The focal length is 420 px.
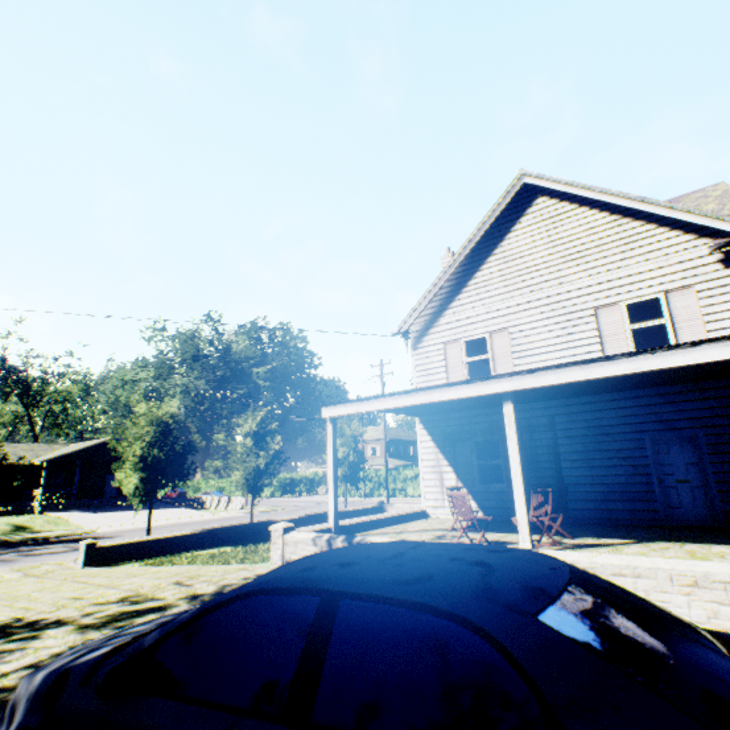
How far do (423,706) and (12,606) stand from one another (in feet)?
34.2

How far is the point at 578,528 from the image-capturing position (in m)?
10.9

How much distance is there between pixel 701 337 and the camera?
10.9 meters

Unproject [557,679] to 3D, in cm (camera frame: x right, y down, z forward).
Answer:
(69, 113, 154)

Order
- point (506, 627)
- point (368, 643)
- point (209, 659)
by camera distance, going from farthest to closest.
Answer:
point (209, 659)
point (368, 643)
point (506, 627)

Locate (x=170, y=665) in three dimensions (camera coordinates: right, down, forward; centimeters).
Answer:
(-102, 159, 227)

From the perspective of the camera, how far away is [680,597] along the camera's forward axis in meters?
5.40

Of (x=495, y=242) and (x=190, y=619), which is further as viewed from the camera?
(x=495, y=242)

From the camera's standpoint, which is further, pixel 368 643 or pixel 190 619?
pixel 190 619

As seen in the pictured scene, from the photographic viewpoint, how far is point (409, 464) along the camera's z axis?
209 ft

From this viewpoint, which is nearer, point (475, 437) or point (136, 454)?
point (475, 437)

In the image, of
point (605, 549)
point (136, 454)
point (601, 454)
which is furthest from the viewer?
point (136, 454)

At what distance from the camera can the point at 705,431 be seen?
1058cm

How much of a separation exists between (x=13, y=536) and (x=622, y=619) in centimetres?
3469

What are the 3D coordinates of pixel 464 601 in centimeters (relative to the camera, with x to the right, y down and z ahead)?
(42, 101, 183)

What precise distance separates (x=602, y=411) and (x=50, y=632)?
13034 millimetres

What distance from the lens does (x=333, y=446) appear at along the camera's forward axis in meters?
11.6

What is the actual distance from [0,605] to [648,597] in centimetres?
1183

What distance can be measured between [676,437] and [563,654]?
11984mm

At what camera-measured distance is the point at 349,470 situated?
32.0 meters

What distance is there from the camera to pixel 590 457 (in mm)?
12047

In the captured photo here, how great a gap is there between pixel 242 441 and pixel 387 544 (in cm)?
2398

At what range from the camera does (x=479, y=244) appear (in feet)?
50.3
